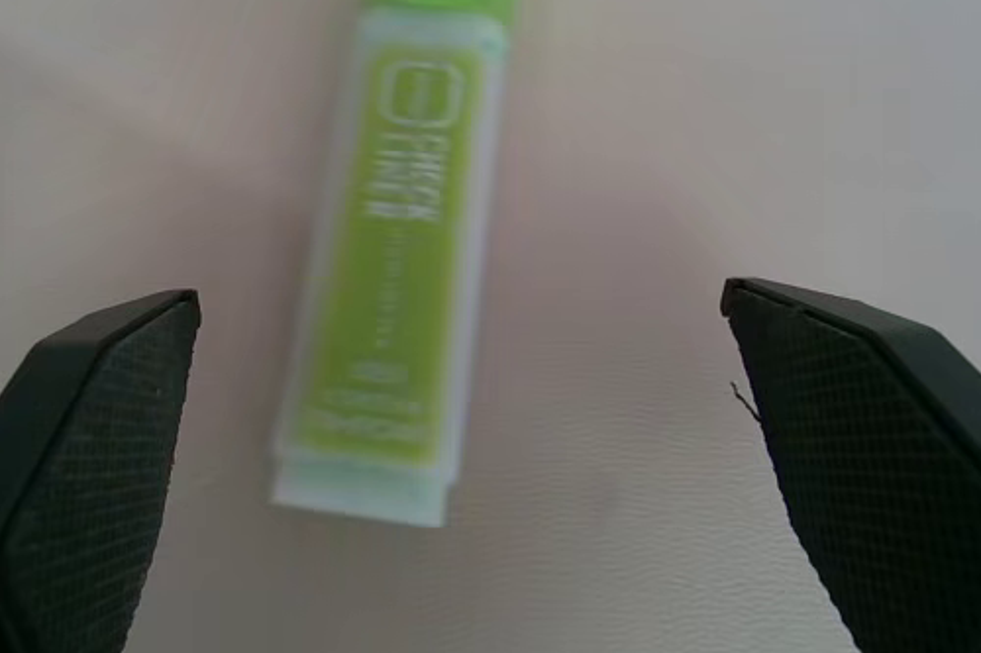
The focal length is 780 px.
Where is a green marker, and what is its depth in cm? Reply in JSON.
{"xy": [409, 285], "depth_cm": 11.4}
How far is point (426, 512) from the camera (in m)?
0.11
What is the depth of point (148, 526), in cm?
8.1
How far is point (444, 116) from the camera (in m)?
0.12
